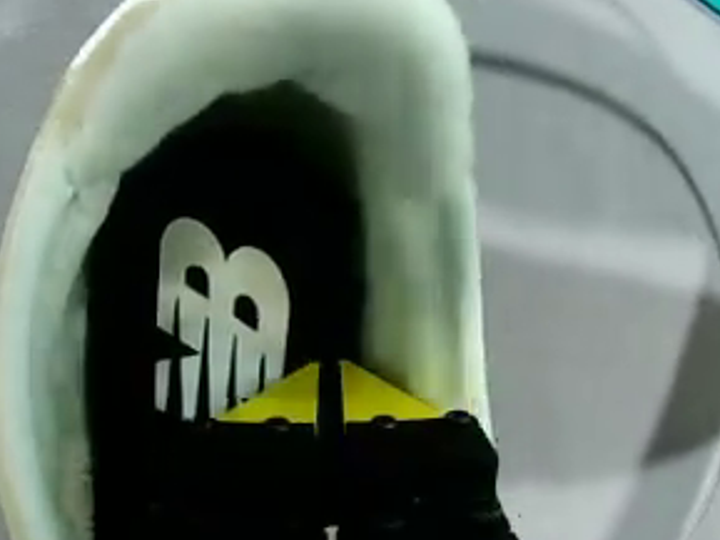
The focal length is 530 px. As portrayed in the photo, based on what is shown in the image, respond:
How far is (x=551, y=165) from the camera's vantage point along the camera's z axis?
0.706ft

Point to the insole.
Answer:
(220, 312)

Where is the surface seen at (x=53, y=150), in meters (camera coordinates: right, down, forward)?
(-0.043, -0.015, 0.064)

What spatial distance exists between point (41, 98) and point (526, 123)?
0.18 meters

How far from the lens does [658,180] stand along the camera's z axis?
0.25 meters

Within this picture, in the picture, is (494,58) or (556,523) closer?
(494,58)

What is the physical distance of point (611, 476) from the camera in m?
0.24

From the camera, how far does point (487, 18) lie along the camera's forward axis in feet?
0.66

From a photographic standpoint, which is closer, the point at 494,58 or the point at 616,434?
the point at 494,58

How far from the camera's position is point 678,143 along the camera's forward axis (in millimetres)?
265

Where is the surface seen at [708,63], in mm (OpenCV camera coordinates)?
(248, -130, 290)

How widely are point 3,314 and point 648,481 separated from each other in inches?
12.62

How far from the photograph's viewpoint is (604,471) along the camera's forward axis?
24.1 cm

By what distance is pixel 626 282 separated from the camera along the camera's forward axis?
240 millimetres

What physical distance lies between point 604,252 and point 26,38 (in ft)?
0.82

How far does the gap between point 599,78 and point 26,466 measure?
268mm

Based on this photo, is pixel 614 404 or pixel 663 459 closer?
pixel 614 404

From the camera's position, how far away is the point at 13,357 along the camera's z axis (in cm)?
6.6
